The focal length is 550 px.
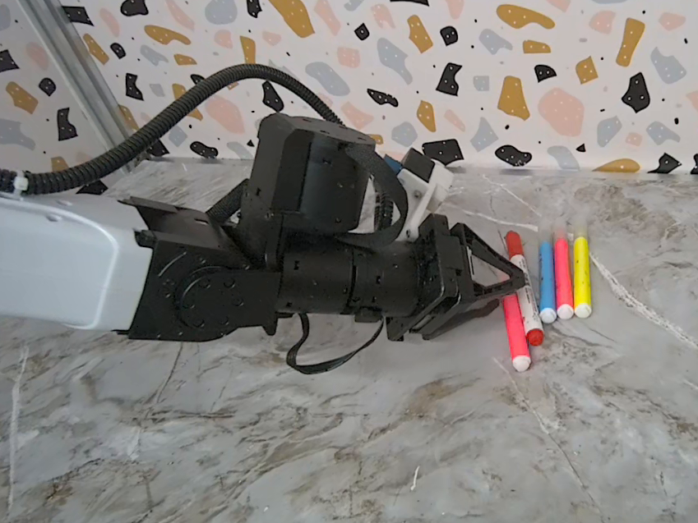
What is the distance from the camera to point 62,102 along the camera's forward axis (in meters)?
0.950

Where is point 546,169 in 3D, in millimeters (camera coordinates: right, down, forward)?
(258, -114, 690)

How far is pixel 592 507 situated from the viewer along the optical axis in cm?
34.4

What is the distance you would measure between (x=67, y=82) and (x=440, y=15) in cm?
58.1

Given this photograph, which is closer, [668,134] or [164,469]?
[164,469]

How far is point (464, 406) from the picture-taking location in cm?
44.0

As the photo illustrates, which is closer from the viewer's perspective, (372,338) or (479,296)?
(479,296)

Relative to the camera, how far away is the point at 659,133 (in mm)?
590

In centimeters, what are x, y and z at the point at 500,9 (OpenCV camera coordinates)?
(17.1, -26.8, 60.7)

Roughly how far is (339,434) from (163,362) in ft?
0.701

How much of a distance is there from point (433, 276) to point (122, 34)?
668 millimetres

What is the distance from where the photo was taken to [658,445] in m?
0.355

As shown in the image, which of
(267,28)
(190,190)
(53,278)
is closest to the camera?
(53,278)

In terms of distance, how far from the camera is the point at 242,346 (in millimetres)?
582

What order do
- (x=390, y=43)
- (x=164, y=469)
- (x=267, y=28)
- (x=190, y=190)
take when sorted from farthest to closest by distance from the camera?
(x=190, y=190) → (x=267, y=28) → (x=390, y=43) → (x=164, y=469)

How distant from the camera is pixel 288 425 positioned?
1.600ft

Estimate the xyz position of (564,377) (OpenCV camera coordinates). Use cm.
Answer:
(17.5, 9.0, 42.5)

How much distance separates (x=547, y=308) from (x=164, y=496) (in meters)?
0.334

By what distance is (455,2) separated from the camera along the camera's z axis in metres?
0.629

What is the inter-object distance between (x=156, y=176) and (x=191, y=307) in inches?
24.48

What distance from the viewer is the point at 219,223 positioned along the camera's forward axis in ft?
1.336

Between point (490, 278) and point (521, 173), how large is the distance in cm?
26.9

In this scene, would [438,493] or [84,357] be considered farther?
[84,357]
